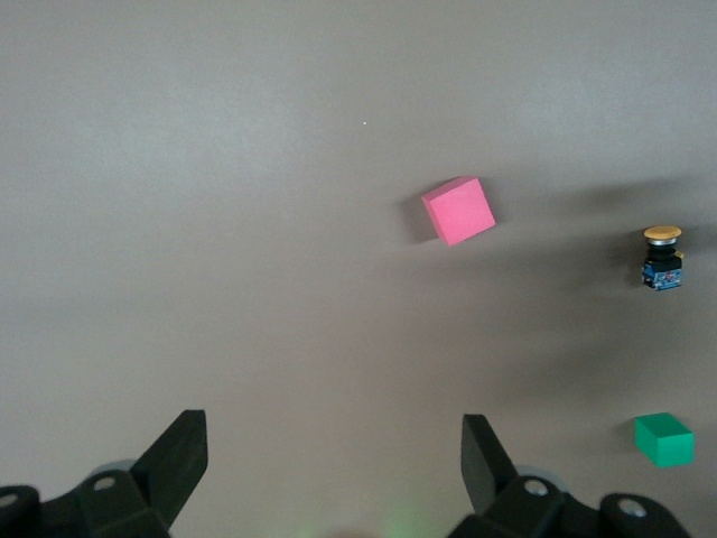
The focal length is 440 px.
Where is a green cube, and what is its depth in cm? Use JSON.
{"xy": [663, 437], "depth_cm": 59.2}
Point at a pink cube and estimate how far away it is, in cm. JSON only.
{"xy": [456, 206], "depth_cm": 49.4}
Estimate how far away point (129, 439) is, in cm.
63.3
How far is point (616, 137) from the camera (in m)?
0.53
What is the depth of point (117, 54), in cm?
49.8
